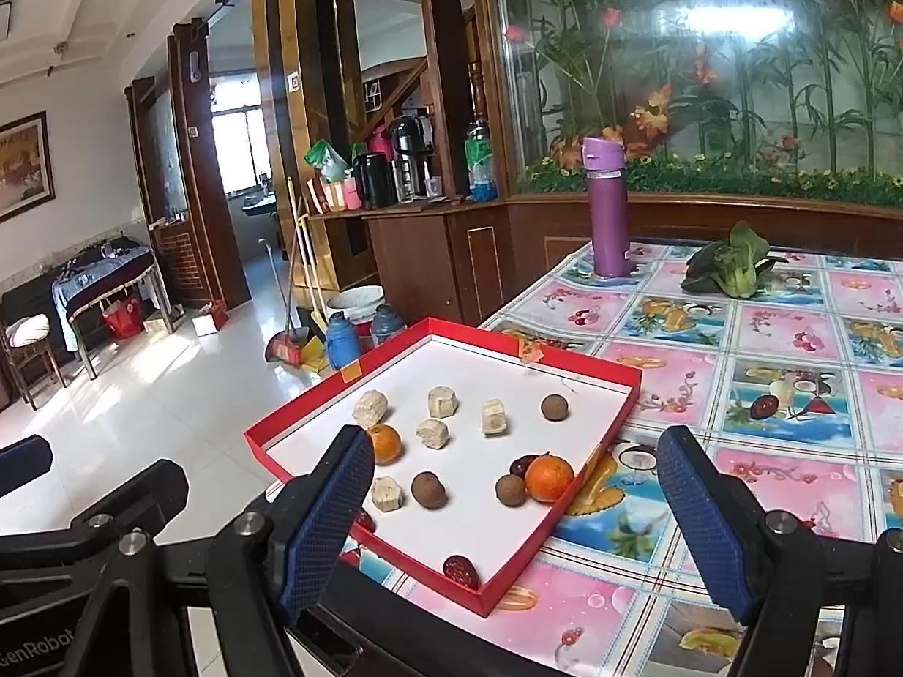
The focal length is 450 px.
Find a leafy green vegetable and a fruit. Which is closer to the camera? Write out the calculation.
Leafy green vegetable: pixel (729, 266), depth: about 56.2 cm
Fruit: pixel (546, 477), depth: about 28.2 cm
Compare the depths: 28.2 < 56.2
Closer to the camera: fruit
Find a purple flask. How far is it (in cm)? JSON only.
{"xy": [603, 159], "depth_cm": 63.9}
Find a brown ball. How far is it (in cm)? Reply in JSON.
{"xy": [510, 487], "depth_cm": 28.8}
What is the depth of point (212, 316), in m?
2.735
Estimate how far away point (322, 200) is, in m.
1.949
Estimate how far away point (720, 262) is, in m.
0.558
